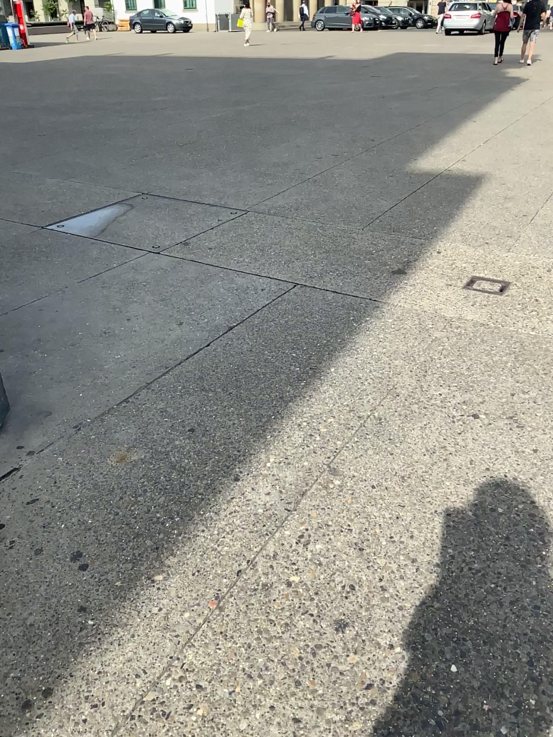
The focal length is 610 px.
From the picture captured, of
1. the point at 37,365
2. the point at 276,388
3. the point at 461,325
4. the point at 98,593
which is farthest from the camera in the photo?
the point at 461,325

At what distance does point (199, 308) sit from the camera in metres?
3.57

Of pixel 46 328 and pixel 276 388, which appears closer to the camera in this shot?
pixel 276 388

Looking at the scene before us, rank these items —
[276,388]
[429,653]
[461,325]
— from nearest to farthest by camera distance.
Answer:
[429,653] < [276,388] < [461,325]

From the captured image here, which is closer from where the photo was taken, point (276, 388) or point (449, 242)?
point (276, 388)

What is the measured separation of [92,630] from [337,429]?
3.94ft

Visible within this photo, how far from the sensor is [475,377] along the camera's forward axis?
2.85m

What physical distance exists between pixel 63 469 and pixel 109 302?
1.55 metres

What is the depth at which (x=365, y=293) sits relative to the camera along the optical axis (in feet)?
12.3

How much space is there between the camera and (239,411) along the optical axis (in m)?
2.62

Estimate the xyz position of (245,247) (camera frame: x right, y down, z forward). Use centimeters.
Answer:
(-22, -82, 448)

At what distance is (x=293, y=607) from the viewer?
5.76 feet

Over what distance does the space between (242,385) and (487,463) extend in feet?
3.63

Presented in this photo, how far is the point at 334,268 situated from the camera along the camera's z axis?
4133 millimetres

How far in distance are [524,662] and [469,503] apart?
587 mm

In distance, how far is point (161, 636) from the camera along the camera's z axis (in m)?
1.68

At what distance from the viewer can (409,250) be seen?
4398 mm

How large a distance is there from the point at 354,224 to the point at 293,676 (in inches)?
154

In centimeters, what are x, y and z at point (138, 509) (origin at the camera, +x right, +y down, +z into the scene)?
(-47, 51, 211)

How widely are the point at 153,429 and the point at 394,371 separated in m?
1.16

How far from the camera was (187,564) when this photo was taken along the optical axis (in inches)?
74.7

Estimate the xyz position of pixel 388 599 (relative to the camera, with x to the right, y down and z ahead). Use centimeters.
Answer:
(33, 69, 178)
